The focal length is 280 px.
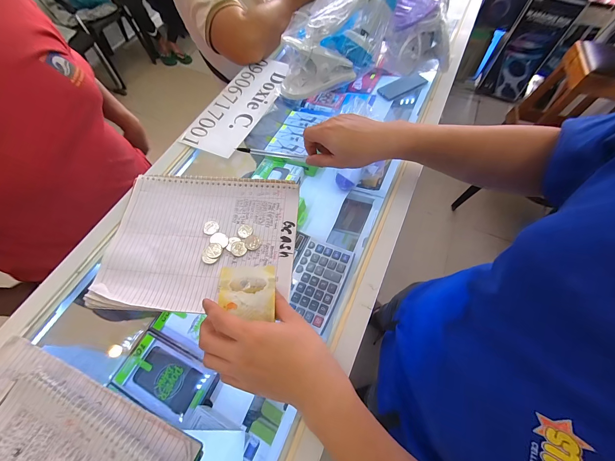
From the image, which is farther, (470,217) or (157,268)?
(470,217)

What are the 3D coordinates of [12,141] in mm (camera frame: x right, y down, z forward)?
(-516, -155, 485)

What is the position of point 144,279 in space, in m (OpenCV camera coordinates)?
(-0.211, 0.064, 0.358)

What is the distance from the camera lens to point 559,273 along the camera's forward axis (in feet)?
0.666

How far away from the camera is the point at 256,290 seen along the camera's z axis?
0.328 m

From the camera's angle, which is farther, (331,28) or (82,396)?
(331,28)

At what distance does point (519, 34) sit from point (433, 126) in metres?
2.143

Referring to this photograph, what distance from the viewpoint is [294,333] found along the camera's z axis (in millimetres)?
286

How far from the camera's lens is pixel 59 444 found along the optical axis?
26.3cm

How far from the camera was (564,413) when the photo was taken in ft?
0.550

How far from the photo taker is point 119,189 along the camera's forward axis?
622 millimetres

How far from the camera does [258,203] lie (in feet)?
1.361

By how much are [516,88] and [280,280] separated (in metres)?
2.538

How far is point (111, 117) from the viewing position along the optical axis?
807mm

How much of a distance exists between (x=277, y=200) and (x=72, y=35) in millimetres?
2481

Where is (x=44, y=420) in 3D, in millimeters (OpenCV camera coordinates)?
(-257, 186, 271)

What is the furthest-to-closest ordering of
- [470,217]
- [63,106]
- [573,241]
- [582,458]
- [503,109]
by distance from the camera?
[503,109], [470,217], [63,106], [573,241], [582,458]

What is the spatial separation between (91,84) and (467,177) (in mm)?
747

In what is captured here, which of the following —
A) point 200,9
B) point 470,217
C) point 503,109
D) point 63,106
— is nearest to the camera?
point 63,106

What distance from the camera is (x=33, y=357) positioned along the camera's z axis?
0.305m

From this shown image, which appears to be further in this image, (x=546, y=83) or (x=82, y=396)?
(x=546, y=83)

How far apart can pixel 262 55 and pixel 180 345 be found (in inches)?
24.71

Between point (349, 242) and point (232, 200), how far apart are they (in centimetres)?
56.2
